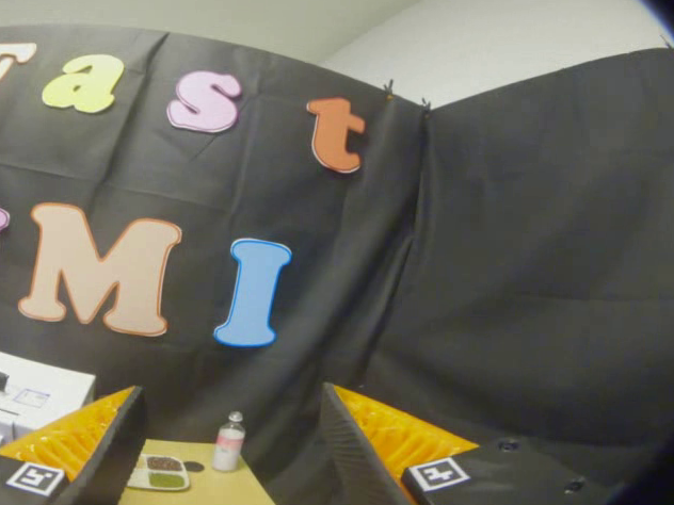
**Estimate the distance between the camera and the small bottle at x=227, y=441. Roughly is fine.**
About 624 millimeters

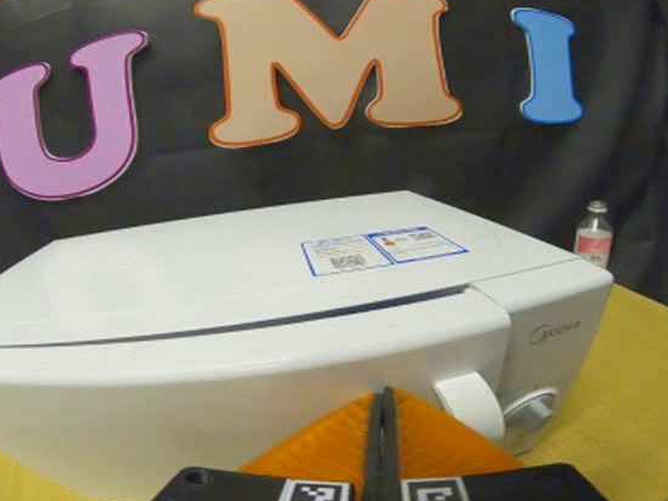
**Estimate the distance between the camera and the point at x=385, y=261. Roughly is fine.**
About 195 millimeters

